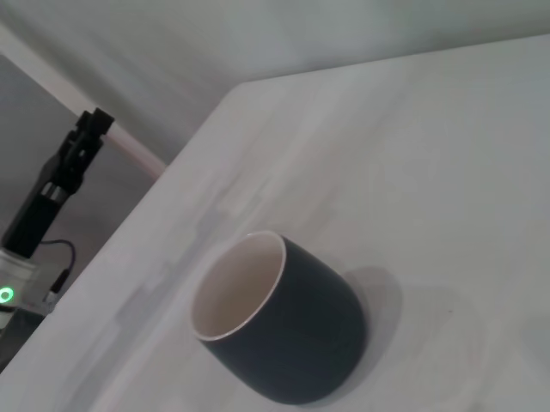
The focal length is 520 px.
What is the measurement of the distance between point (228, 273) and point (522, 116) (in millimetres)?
250

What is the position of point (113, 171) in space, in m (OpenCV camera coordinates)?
(-0.450, -0.097, 1.411)

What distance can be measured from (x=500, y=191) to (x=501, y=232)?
0.035 metres

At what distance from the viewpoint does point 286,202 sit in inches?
20.97

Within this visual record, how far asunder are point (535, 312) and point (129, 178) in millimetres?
1281

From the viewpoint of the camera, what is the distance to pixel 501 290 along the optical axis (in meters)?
0.319

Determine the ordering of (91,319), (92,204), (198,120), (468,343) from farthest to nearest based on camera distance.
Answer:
(92,204), (198,120), (91,319), (468,343)

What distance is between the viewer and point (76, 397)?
22.26 inches

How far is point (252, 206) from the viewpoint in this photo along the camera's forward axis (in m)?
0.571

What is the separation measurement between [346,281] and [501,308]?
4.81 inches

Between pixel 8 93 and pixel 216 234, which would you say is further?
pixel 8 93

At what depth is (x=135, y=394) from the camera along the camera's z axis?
496 mm

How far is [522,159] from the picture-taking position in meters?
0.371

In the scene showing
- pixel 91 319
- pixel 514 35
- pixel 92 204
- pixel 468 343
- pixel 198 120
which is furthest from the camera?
pixel 92 204

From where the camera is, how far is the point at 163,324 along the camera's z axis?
0.538 metres

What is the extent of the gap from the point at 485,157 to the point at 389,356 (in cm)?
16.7

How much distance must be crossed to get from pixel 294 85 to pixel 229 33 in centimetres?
10.9

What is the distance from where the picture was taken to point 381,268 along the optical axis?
0.392 metres

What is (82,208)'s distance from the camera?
1413 mm

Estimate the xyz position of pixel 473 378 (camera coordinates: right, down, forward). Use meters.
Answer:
(0.109, 0.097, 0.297)

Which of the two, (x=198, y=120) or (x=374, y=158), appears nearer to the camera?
(x=374, y=158)

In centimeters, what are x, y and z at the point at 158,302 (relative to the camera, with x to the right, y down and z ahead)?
(-13.4, 10.5, 57.2)

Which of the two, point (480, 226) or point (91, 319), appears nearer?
point (480, 226)
